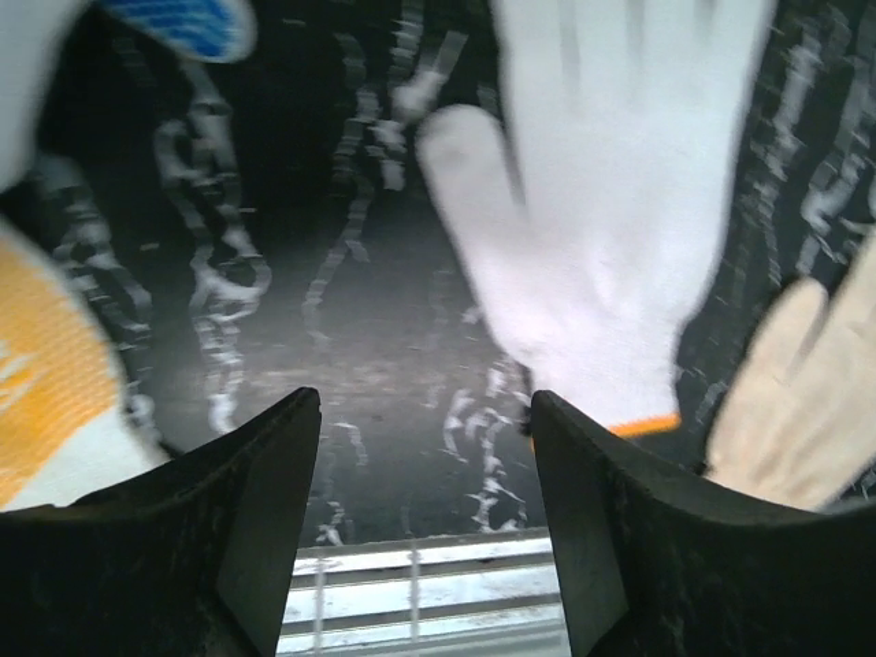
The Euclidean distance from the gripper fingertips to the glove seen at (x=589, y=247) is 5.1 in.
